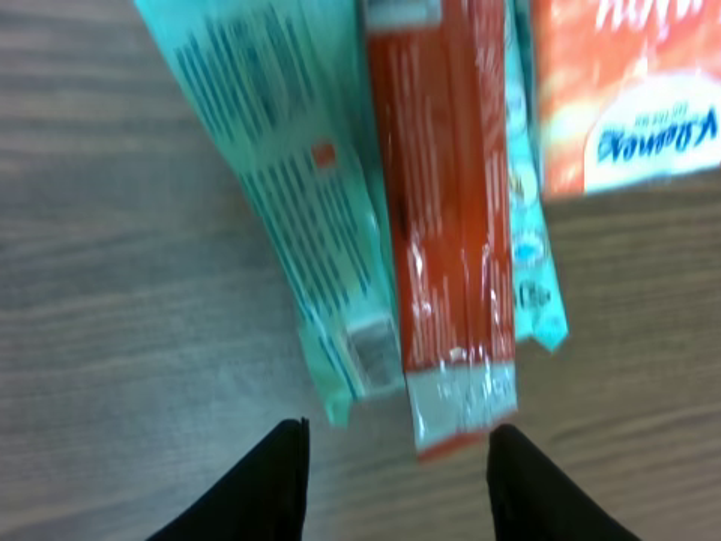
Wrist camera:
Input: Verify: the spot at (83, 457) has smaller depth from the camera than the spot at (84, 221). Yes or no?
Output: No
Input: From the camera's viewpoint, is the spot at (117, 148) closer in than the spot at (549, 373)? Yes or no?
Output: Yes
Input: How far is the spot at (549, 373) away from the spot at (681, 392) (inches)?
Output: 2.5 in
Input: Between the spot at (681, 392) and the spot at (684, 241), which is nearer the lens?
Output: The spot at (684, 241)
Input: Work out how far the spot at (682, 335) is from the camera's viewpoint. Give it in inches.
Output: 6.8 in
